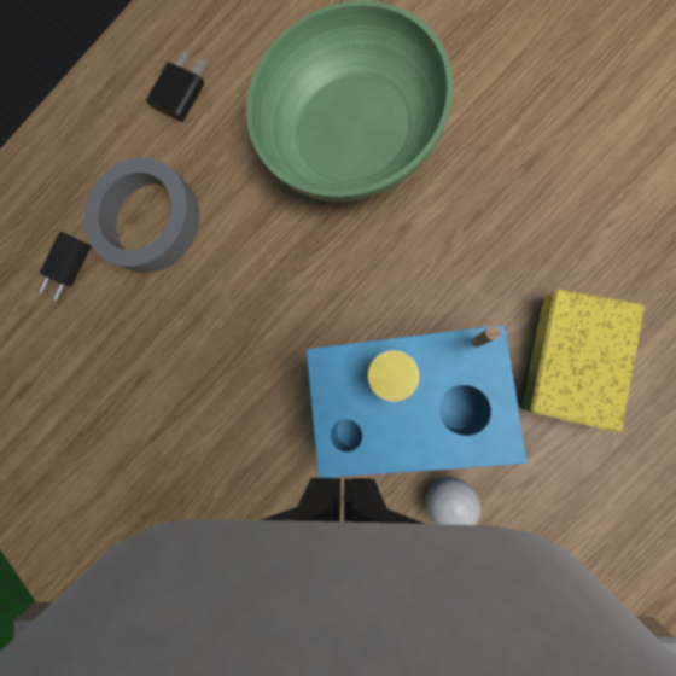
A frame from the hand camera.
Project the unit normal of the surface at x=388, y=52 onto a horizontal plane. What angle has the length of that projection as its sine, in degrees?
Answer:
42
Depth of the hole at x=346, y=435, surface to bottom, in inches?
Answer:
1.0
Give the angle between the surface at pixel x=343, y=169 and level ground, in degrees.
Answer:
0
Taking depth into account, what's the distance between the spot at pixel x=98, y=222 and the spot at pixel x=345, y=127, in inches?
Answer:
9.8
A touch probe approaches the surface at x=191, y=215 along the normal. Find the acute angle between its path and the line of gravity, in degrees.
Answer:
88
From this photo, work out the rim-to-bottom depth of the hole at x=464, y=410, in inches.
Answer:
1.5
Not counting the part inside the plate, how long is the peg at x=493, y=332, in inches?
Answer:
2.0
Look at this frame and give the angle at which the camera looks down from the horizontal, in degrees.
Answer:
79
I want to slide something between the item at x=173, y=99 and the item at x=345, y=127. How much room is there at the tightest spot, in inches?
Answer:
3.3
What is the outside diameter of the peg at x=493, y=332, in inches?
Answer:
0.3
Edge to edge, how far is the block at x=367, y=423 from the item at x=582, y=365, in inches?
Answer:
0.7
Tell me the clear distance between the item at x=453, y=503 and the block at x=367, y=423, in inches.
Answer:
0.7
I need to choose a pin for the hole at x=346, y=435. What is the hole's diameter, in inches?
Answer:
0.9
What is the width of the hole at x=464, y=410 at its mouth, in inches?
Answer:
1.3
